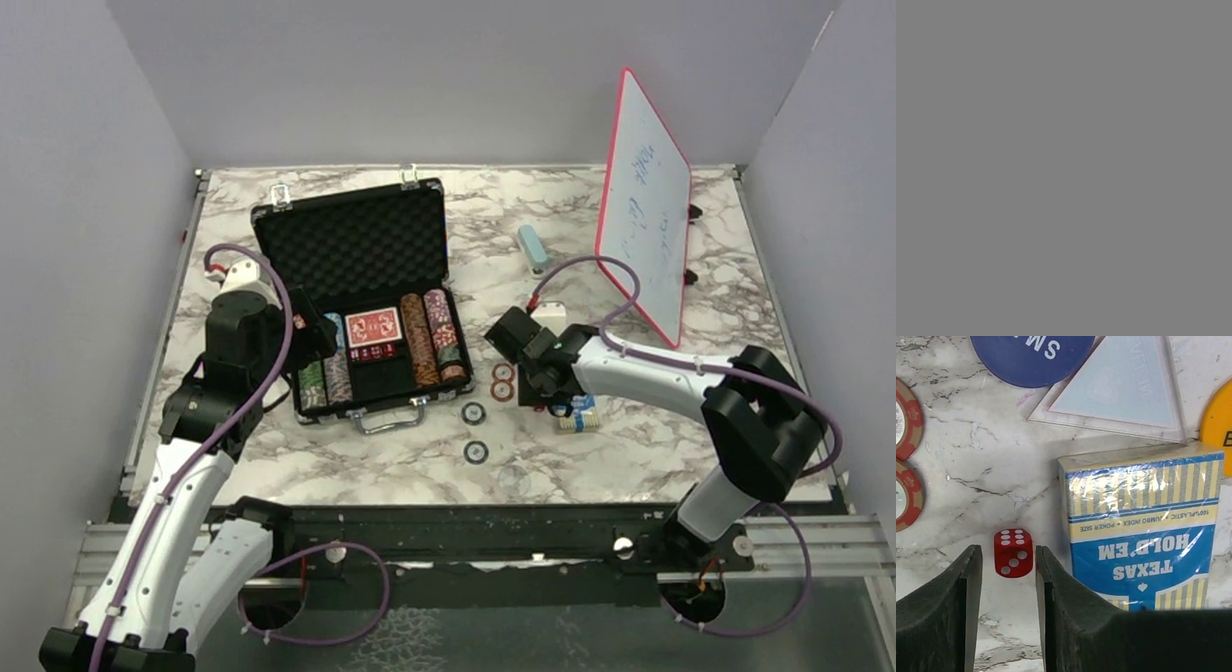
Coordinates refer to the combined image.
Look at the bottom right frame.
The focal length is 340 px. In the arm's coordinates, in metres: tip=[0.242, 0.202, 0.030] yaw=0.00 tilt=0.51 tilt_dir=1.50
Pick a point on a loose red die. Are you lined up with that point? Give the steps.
Loose red die: at (1013, 554)
Going straight down, the gripper lands at: (1010, 551)
Error right in the picture ~ 0.002 m
Error up in the picture ~ -0.002 m
Picture right, in the arm's axes = (cos(yaw), sin(yaw)) = (cos(0.00), sin(0.00)) = (1.000, 0.000)
Picture up, in the arm's axes = (-sin(yaw), cos(yaw)) = (0.000, 1.000)
Move = error right * picture right + error up * picture up = 0.002 * (1.000, 0.000) + (-0.002) * (0.000, 1.000) = (0.002, -0.002) m
New position = tip + move = (0.242, 0.202) + (0.002, -0.002) = (0.244, 0.200) m
Distance to move = sqrt(0.002**2 + (-0.002)**2) = 0.003 m
Lined up (within 0.02 m)? 0.003 < 0.02, so yes
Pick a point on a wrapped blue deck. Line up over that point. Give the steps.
Wrapped blue deck: at (1142, 524)
Going straight down, the gripper lands at: (1010, 551)
Error right in the picture ~ 0.057 m
Error up in the picture ~ 0.013 m
Picture right, in the arm's axes = (cos(yaw), sin(yaw)) = (cos(0.00), sin(0.00)) = (1.000, 0.000)
Picture up, in the arm's axes = (-sin(yaw), cos(yaw)) = (0.000, 1.000)
Move = error right * picture right + error up * picture up = 0.057 * (1.000, 0.000) + 0.013 * (0.000, 1.000) = (0.057, 0.013) m
New position = tip + move = (0.242, 0.202) + (0.057, 0.013) = (0.299, 0.215) m
Distance to move = sqrt(0.057**2 + 0.013**2) = 0.058 m
Lined up already (within 0.02 m)? 0.058 >= 0.02, so no
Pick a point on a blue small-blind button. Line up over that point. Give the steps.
Blue small-blind button: at (1033, 341)
Going straight down, the gripper lands at: (1010, 551)
Error right in the picture ~ 0.011 m
Error up in the picture ~ 0.085 m
Picture right, in the arm's axes = (cos(yaw), sin(yaw)) = (cos(0.00), sin(0.00)) = (1.000, 0.000)
Picture up, in the arm's axes = (-sin(yaw), cos(yaw)) = (0.000, 1.000)
Move = error right * picture right + error up * picture up = 0.011 * (1.000, 0.000) + 0.085 * (0.000, 1.000) = (0.011, 0.085) m
New position = tip + move = (0.242, 0.202) + (0.011, 0.085) = (0.253, 0.287) m
Distance to move = sqrt(0.011**2 + 0.085**2) = 0.086 m
Lined up already (within 0.02 m)? 0.086 >= 0.02, so no
